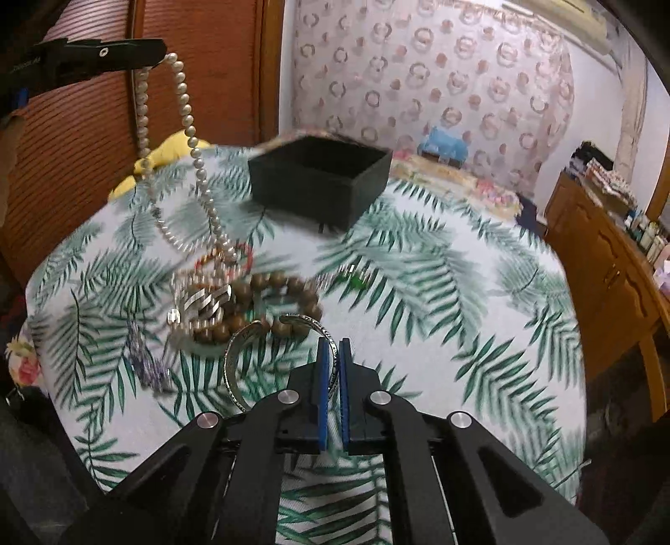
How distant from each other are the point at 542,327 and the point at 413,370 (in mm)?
151

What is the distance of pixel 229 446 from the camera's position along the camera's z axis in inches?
2.41

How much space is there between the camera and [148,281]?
0.20m

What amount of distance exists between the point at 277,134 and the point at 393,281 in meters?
2.50

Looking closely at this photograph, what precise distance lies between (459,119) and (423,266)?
1971 millimetres

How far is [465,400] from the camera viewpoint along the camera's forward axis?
0.14m

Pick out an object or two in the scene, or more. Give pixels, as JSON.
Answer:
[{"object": "hanging pearl necklace", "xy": [184, 105]}, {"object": "silver bangle", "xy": [234, 354]}]

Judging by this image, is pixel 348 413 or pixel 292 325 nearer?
pixel 348 413

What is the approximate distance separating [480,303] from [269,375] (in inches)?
7.22

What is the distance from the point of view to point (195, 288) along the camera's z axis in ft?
0.56

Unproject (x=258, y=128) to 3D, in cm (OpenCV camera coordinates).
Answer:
(-43.0, -88.7, 125.2)

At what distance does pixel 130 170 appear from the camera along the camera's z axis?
522mm

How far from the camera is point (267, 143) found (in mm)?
1206

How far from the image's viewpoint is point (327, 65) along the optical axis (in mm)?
1576

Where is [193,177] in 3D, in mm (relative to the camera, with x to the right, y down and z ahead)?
(-225, -169, 346)

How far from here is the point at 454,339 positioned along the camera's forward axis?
178mm

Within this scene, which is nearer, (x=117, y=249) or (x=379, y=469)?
(x=379, y=469)

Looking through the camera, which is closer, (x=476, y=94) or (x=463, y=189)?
(x=463, y=189)
